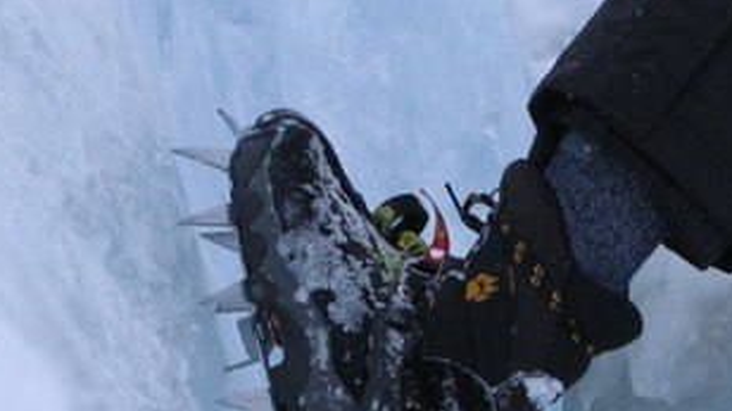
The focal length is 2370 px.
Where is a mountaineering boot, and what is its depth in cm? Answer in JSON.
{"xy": [405, 324], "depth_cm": 165.1}
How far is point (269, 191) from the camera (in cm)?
161.7
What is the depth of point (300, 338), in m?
1.61
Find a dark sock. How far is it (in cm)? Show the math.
Position in the image: (604, 207)
Edges: (573, 131), (630, 281)
Span in pixels = sqrt((630 - 573)^2 + (281 - 131)^2) = 160 px
Physical span: about 10.5 cm
Distance from the camera = focal length * physical span / span in pixels = 2370 * 10.5 / 160 = 155.5 cm
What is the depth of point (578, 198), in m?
1.55
